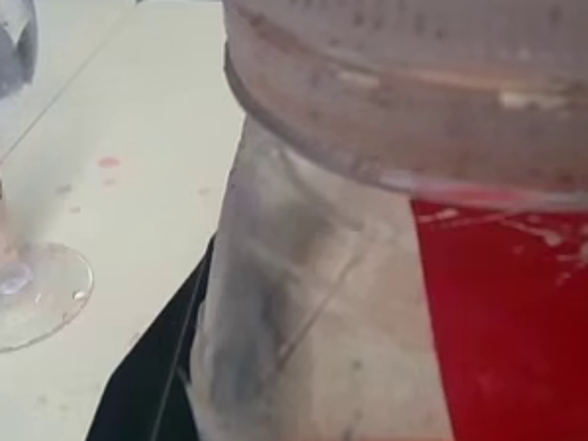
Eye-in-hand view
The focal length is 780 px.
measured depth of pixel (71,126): 0.477 meters.
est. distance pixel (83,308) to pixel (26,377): 0.039 meters.
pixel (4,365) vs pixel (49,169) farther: Pixel (49,169).
